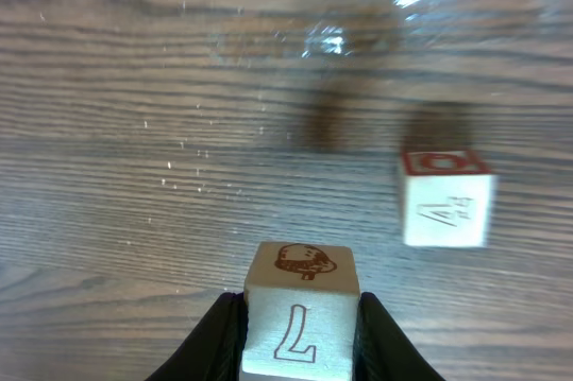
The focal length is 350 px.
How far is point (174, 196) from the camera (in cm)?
18.4
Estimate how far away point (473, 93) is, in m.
0.14
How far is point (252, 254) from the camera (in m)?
0.19
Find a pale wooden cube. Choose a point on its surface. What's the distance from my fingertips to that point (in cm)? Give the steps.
Where the fingertips would meet: pixel (284, 314), depth ≈ 9.5 cm
Pale wooden cube: pixel (449, 180), depth ≈ 12.2 cm
Forward = object depth - fingertip depth = 12.2 - 9.5 = 2.7 cm
Right of the fingertips ≈ 5.8 cm
Down from the fingertips ≈ -3.8 cm
Straight-line distance = sqrt(forward^2 + right^2 + down^2) = sqrt(2.7^2 + 5.8^2 + (-3.8)^2) = 7.4 cm
